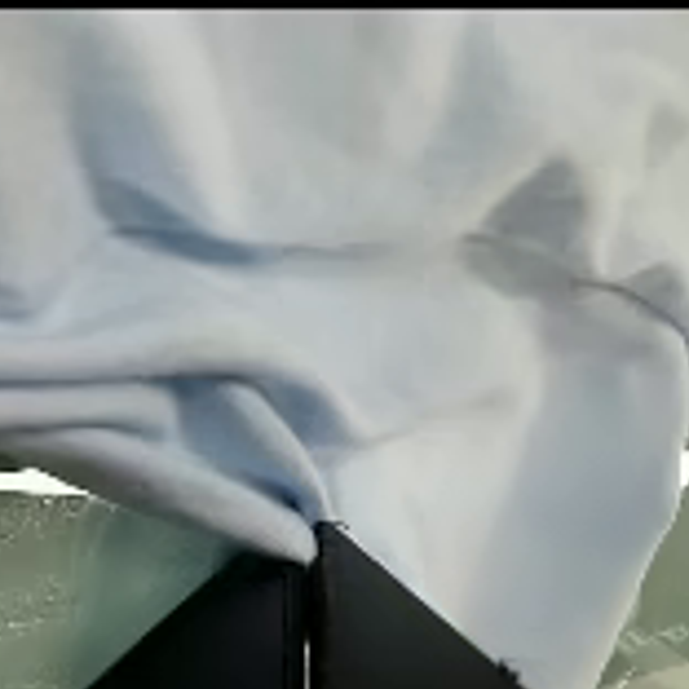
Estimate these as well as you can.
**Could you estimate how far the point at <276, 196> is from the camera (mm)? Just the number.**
152

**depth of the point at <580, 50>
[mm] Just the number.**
181

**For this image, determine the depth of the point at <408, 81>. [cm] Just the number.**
15.9

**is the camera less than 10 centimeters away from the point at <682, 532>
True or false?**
false

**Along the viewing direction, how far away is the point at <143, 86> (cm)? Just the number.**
12.9

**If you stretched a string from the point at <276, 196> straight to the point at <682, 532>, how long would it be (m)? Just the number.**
0.229

